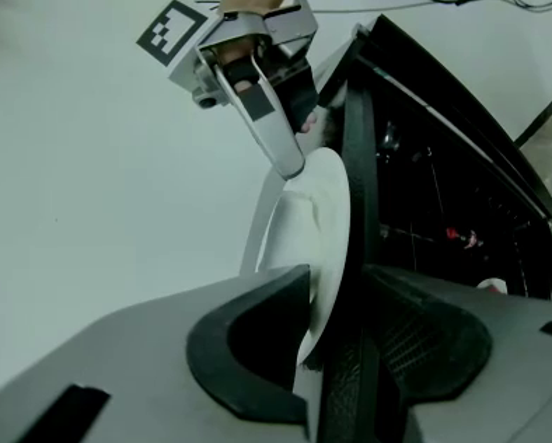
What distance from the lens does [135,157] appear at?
1.522ft

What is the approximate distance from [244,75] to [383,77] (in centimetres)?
15.0

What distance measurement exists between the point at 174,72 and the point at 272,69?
0.294 feet

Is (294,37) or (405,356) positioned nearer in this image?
(405,356)

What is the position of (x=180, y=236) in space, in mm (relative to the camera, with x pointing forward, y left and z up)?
(442, 195, -34)

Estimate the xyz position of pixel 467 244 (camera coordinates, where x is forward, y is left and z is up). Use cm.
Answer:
(39.2, -45.2, -8.6)

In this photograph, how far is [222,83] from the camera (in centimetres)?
14.8

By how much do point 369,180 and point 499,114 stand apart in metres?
0.962

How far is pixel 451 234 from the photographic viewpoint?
0.394 metres

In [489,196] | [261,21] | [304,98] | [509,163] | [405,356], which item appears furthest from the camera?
[489,196]

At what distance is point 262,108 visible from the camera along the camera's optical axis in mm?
152

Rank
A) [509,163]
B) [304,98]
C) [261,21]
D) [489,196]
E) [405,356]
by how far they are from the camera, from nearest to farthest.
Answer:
[405,356]
[261,21]
[304,98]
[509,163]
[489,196]

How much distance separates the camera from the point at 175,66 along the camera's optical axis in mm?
149

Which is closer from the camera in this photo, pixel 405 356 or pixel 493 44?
pixel 405 356

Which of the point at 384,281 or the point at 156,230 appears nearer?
the point at 384,281

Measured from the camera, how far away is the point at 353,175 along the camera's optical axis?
12.1cm

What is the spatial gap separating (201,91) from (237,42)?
0.074 meters

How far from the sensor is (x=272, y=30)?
0.139m

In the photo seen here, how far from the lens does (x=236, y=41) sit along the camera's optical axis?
13.9cm

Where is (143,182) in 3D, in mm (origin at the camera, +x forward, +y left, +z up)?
(452, 296, 71)

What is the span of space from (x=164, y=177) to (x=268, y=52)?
406 mm

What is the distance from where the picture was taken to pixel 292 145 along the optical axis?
0.163 meters

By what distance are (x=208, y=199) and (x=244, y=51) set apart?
1.256 feet
